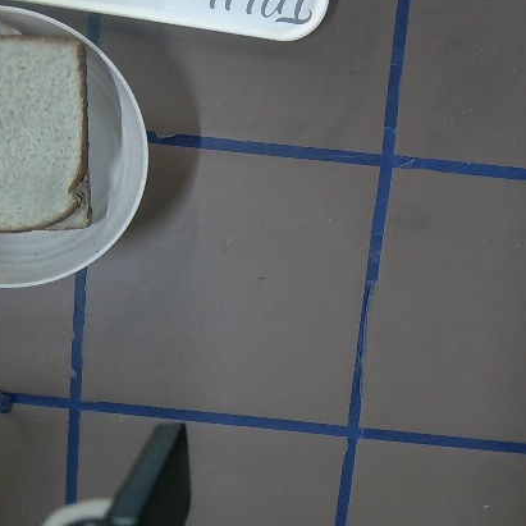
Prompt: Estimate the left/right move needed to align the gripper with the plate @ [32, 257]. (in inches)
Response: left: 9.8 inches

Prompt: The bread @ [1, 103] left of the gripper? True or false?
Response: true

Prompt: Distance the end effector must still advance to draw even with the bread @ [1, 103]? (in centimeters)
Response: 28.2 centimeters

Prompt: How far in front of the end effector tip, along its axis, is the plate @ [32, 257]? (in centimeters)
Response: 32.7 centimeters

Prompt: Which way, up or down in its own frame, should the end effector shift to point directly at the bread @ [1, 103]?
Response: up

